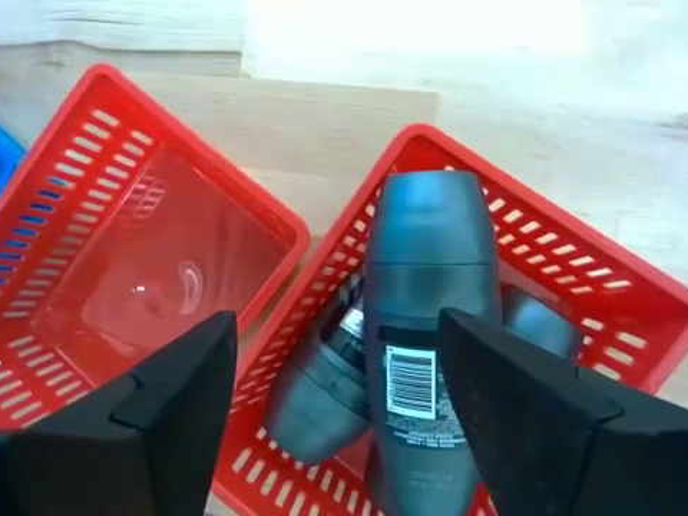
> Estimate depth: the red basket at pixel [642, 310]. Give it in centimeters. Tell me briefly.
The red basket at pixel [642, 310] sits 17 cm from the camera.
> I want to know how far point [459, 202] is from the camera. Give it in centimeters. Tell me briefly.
Seen from the camera, point [459, 202] lies at a depth of 15 cm.
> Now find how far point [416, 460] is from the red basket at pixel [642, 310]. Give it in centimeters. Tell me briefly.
The distance from the red basket at pixel [642, 310] to point [416, 460] is 10 cm.
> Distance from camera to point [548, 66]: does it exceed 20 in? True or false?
False.
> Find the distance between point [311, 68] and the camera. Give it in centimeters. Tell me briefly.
Measured from the camera, point [311, 68] is 23 cm away.
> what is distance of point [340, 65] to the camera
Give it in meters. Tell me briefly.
The camera sees point [340, 65] at a depth of 0.23 m.
